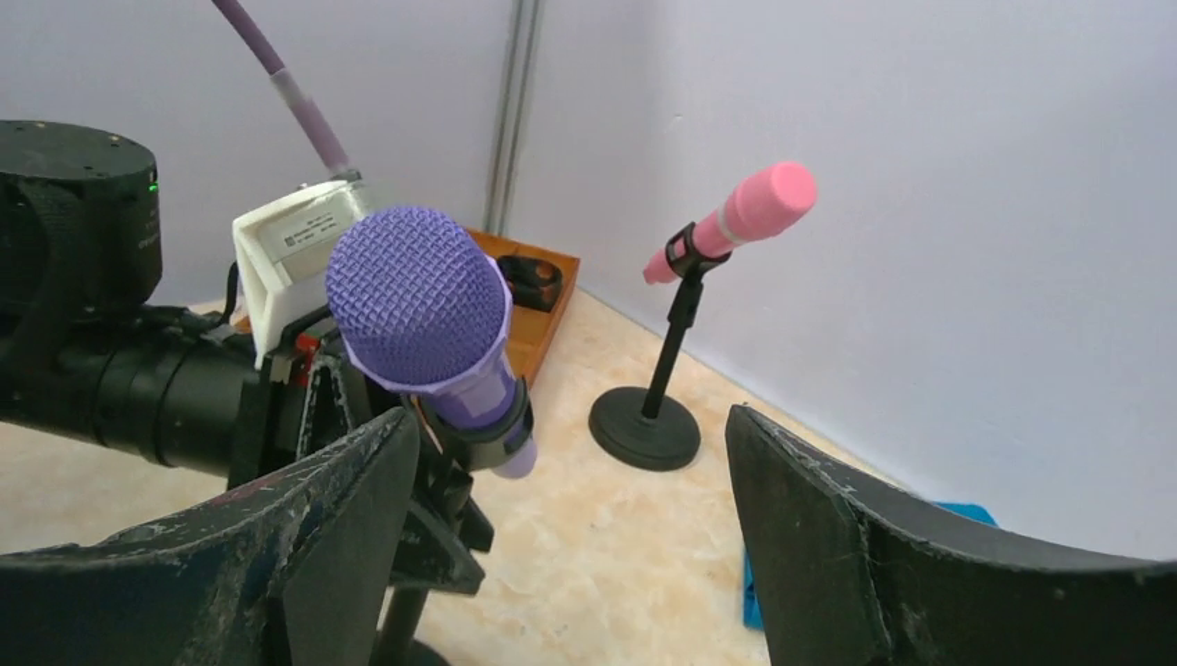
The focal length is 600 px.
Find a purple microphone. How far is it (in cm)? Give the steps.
Pixel: (418, 294)
Edge pixels: (344, 341), (510, 314)
Apparent size = √((510 - 344)² + (341 - 314)²) = 168 px
Physical size ≈ 4.6 cm
Depth = focal length × physical size / apparent size = 600 × 4.6 / 168 = 16.4 cm
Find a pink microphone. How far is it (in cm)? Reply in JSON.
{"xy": [773, 197], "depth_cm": 39.3}
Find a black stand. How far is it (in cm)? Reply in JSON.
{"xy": [643, 426], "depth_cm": 58.3}
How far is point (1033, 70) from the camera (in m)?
0.503
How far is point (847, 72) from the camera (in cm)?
59.5
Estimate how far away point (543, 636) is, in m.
0.395
